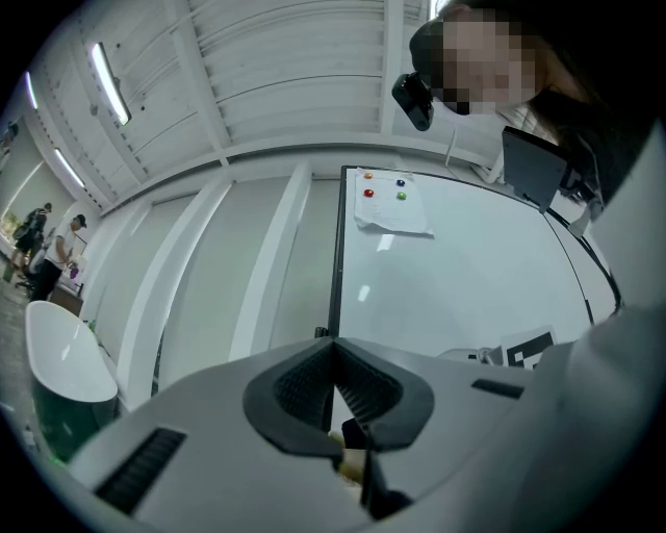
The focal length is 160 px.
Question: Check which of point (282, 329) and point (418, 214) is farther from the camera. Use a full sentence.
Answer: Between point (418, 214) and point (282, 329), the one that lies farther from the camera is point (282, 329).

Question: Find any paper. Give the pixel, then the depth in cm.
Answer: (392, 205), 43cm

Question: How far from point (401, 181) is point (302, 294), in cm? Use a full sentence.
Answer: Going straight from point (302, 294) to point (401, 181) covers 70cm.

